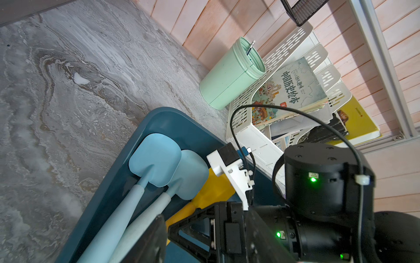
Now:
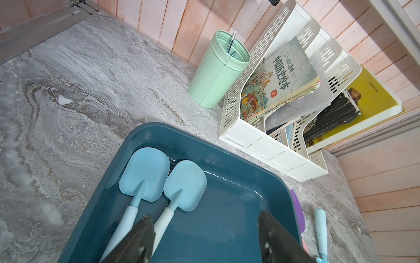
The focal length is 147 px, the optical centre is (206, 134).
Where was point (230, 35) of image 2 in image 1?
[249, 44]
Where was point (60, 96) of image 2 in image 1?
[76, 74]
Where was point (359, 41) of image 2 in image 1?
[350, 70]
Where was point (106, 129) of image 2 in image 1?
[124, 118]
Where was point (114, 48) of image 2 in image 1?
[130, 31]
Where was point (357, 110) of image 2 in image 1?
[346, 130]
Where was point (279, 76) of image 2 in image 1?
[288, 90]
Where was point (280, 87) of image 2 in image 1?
[290, 100]
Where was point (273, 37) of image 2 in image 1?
[288, 54]
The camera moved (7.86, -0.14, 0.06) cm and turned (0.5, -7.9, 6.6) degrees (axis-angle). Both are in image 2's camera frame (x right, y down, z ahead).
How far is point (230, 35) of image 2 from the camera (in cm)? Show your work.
In image 1: (249, 44)
Lens distortion: small, but non-square pixels can throw off triangulation
Estimated depth ≈ 37.4 cm
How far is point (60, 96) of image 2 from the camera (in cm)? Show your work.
In image 1: (76, 74)
Lens distortion: small
With the camera's turn undone = (76, 74) rotated by (-0.5, 7.9, -6.6) degrees = (104, 94)
Shift in x = 104 - 60 = 44 px
Pixels from centre = 104 - 206 = -102 px
Depth = (focal length * move right - pixels from centre * move ahead) / shift = (147 * 7.86 - (-102) * 0.06) / 44 = (1155.42 - (-6.12)) / 44 = 1161.54 / 44 = 26.4 cm
